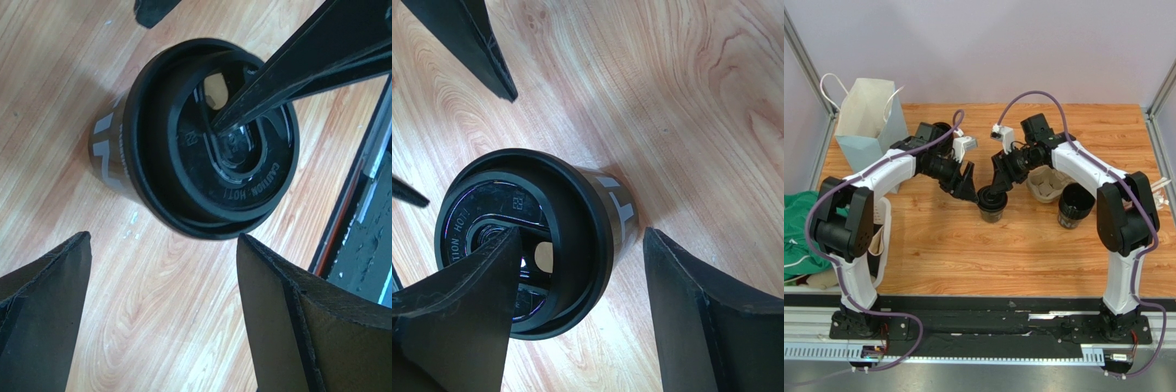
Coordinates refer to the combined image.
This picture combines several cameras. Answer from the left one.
Q1. does the gripper's pointing line pass within 1.5cm of the black plastic lid at (x=236, y=192)
A1. No

